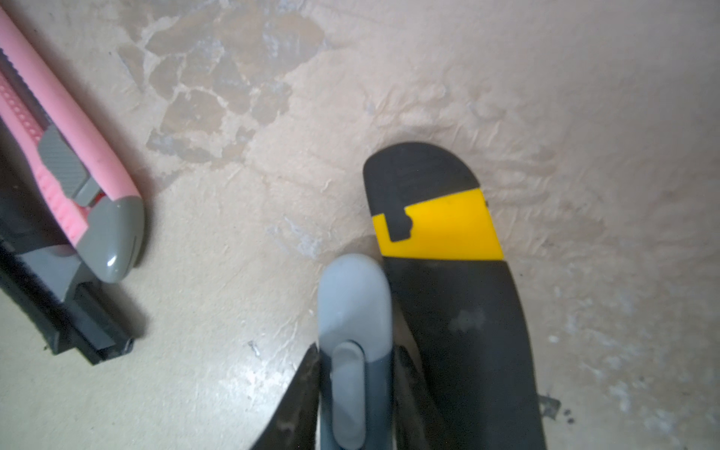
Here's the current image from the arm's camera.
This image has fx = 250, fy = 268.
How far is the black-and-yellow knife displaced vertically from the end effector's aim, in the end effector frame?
38 millimeters up
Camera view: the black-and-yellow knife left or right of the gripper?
right
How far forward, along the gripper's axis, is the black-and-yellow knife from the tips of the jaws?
about 7 millimeters
